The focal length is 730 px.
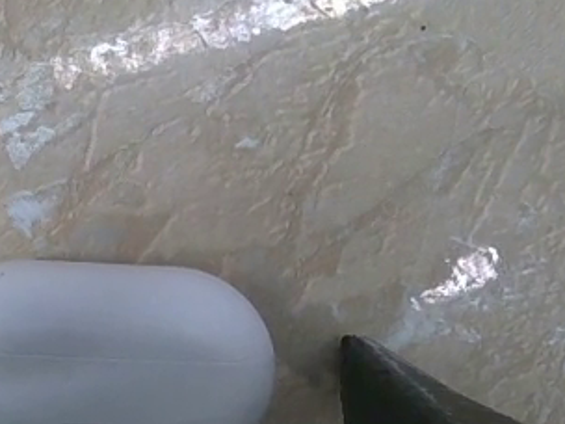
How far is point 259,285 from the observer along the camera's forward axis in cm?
15.2

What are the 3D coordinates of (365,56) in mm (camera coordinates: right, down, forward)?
(16, -31, 153)

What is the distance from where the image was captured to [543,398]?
0.16m

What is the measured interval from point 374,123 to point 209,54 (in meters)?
0.04

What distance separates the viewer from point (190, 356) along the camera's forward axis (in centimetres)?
12.8

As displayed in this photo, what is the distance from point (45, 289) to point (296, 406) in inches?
2.36

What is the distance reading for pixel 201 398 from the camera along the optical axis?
12.9 centimetres

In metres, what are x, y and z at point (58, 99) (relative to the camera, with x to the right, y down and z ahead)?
(-0.045, -0.023, 0.143)

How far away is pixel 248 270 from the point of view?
0.15 meters

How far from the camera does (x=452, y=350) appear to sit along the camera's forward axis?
160 mm

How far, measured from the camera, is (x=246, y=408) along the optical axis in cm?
13.5

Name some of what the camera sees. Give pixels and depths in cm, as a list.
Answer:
- charging case (97, 389): 12.4 cm

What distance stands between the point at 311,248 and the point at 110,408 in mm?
53

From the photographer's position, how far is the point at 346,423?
14.6 centimetres

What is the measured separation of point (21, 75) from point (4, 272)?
1.61 inches

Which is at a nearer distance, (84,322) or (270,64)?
(84,322)

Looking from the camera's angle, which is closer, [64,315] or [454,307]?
[64,315]
